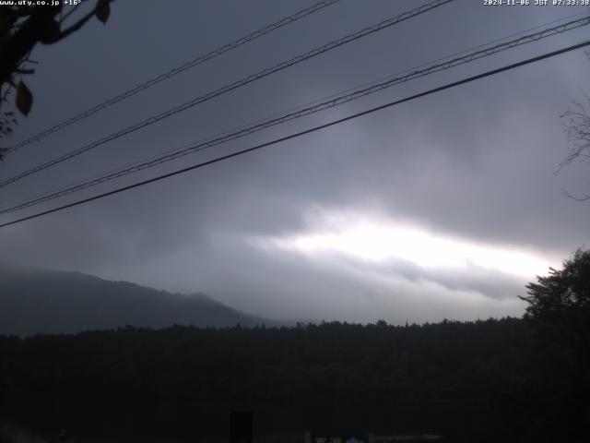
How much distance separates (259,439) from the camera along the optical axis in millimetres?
57344

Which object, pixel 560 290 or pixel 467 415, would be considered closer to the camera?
pixel 560 290

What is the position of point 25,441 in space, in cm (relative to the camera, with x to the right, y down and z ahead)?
(-1588, 1295, 3756)

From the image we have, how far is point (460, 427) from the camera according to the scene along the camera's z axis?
62.9m

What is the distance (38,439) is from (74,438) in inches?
704

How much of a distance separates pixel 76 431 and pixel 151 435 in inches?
369

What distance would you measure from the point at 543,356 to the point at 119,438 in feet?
144

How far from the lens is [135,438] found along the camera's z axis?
59156 millimetres

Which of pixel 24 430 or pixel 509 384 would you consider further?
pixel 24 430

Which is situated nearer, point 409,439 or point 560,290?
point 560,290

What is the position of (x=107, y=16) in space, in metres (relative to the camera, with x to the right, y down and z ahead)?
(-1.07, -1.16, 3.62)

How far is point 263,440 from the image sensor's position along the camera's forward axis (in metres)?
56.1

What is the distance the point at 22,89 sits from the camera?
345 cm

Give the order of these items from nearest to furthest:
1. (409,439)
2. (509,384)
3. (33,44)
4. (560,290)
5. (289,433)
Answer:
(33,44) → (509,384) → (560,290) → (409,439) → (289,433)

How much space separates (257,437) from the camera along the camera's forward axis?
60.6 metres

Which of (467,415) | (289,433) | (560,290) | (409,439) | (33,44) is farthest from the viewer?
(467,415)

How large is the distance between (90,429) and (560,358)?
5886 cm

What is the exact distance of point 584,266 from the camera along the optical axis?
1243 inches

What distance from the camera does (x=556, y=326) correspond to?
30.9 m

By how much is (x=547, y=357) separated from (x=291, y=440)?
31341mm

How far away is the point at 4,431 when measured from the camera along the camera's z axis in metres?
43.1

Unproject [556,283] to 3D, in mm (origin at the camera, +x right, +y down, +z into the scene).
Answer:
(14600, 3476, 35625)

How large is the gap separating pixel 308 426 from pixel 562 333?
4980cm
